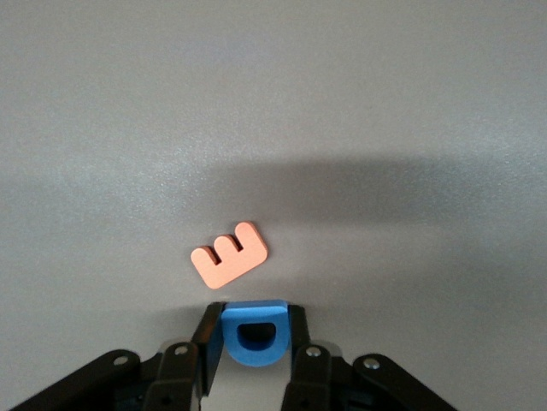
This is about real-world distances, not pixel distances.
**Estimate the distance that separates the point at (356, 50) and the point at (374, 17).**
About 1.6 centimeters

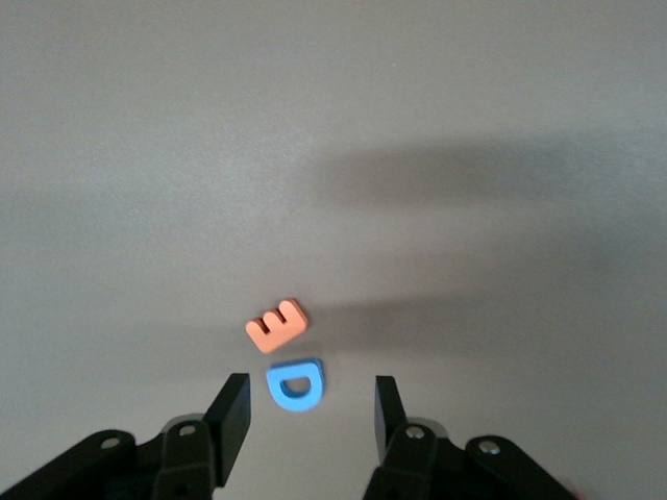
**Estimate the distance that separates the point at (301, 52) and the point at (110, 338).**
About 19.9 centimeters

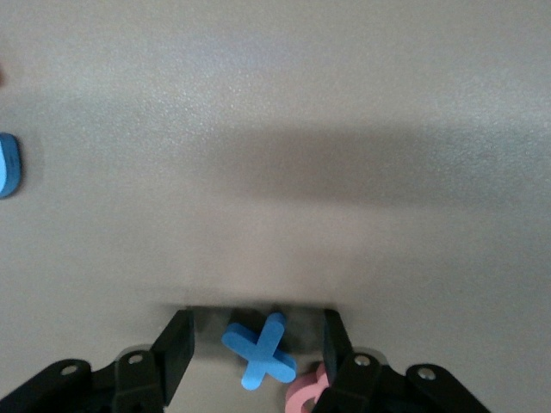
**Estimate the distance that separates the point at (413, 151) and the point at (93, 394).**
About 14.0 centimeters

